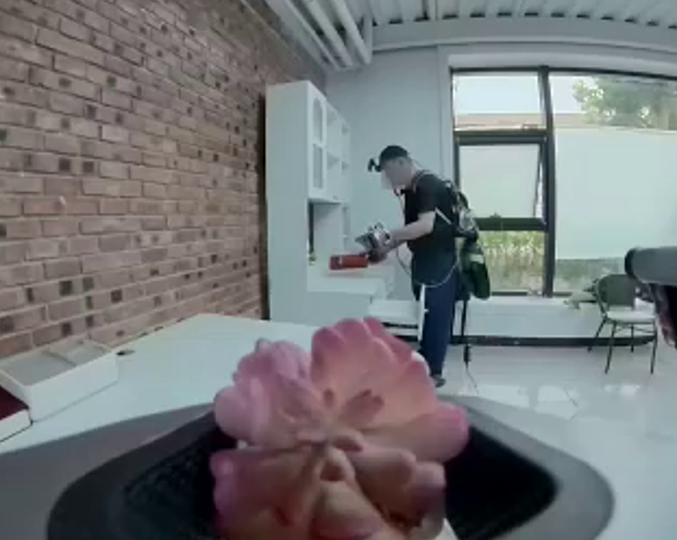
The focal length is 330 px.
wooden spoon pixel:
no wooden spoon in view
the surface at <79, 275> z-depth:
0.83 meters
